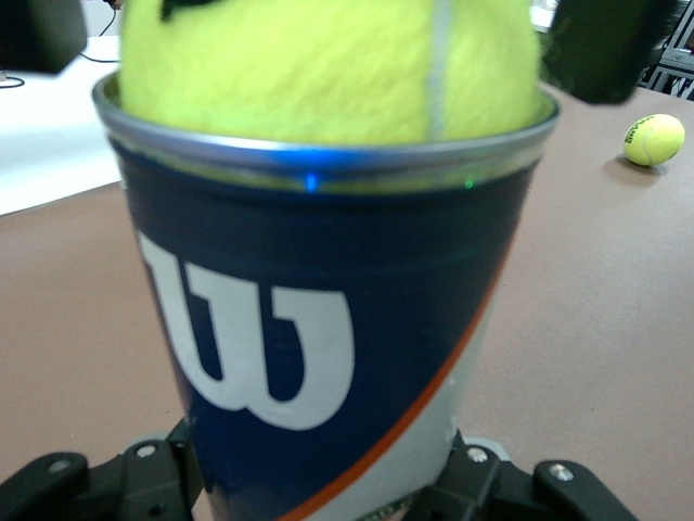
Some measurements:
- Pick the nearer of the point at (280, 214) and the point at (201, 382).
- the point at (280, 214)
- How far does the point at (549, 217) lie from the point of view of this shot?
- about 457 mm
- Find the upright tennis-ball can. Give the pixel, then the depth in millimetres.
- (325, 326), 66 mm
